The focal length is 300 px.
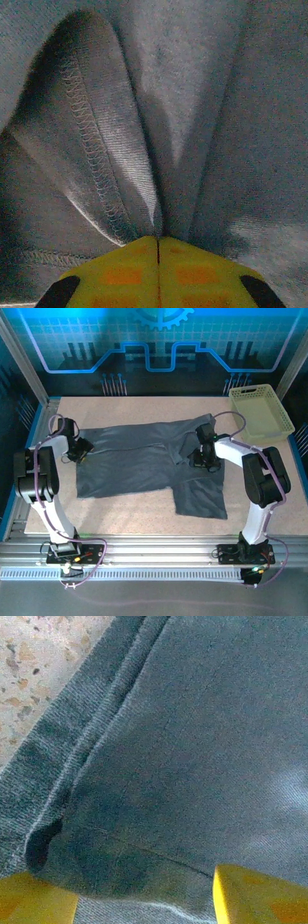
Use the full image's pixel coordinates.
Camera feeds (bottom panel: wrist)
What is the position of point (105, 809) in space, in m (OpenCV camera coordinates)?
(-0.015, 0.012, 0.092)

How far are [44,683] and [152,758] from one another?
38mm

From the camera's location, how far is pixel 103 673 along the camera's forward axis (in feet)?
0.27

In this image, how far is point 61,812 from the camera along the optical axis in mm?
86

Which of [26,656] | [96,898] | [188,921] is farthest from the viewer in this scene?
[188,921]

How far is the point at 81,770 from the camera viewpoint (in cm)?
8.5

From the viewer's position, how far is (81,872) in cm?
9.0

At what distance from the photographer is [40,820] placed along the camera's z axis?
8.3 cm

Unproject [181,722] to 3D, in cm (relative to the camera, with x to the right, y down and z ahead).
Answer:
(0.8, -1.5, 9.5)

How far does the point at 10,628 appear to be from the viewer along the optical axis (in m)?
0.07

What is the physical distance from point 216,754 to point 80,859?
0.182ft

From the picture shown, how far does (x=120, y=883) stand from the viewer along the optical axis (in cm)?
9.8

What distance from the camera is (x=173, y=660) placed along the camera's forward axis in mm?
89

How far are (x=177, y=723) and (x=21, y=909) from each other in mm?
65

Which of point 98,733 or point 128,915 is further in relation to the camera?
point 128,915

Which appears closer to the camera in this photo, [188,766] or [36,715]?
[36,715]

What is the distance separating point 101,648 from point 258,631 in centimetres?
5.2

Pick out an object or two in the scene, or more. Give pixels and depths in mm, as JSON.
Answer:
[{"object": "shirt", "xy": [226, 736], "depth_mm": 103}]
